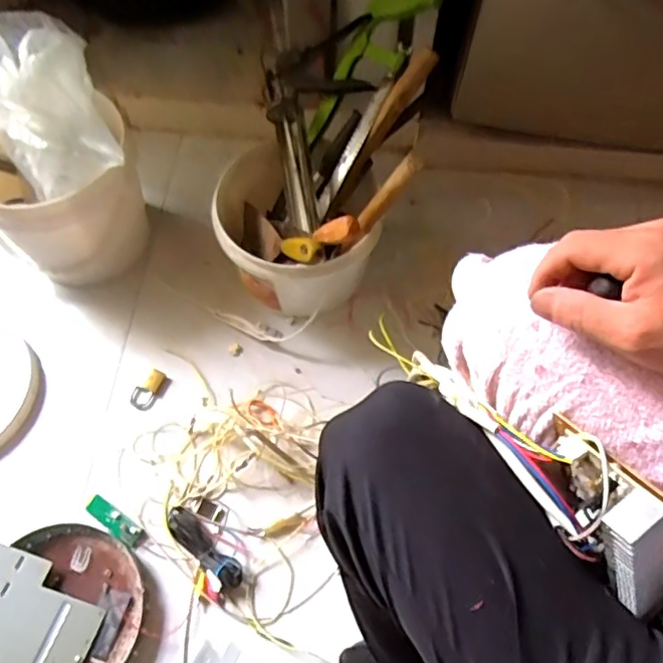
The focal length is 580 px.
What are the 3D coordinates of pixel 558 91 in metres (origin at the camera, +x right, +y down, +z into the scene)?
(0.375, -0.396, 0.964)

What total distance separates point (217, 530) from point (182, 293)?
0.349 metres

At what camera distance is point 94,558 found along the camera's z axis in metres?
0.717

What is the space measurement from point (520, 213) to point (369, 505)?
2.596ft

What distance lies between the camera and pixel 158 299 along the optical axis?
0.876 meters

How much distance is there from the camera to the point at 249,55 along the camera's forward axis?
38.37 inches

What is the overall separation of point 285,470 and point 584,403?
0.436m

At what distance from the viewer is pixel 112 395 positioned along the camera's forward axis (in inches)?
32.08

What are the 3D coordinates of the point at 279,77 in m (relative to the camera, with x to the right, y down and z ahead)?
(-0.071, -0.350, 0.804)

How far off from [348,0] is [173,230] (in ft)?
1.411

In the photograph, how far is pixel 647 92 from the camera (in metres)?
0.907

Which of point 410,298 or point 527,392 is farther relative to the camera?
point 410,298

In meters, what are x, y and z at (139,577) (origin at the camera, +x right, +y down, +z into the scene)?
(-0.233, 0.297, 0.705)

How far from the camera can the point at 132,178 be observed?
2.492 feet

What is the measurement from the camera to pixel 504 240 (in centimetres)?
106.2

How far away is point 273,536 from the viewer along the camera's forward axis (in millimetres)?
733

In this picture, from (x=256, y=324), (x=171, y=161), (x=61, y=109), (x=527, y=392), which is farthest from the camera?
(x=171, y=161)

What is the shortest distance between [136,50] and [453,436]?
1.020 metres

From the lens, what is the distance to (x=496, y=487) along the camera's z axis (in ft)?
1.213

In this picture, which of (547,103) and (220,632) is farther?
(547,103)

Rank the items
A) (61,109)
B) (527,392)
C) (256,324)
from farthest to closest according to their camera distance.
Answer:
(256,324) → (61,109) → (527,392)

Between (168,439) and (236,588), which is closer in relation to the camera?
(236,588)

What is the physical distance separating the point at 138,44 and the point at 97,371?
646 millimetres
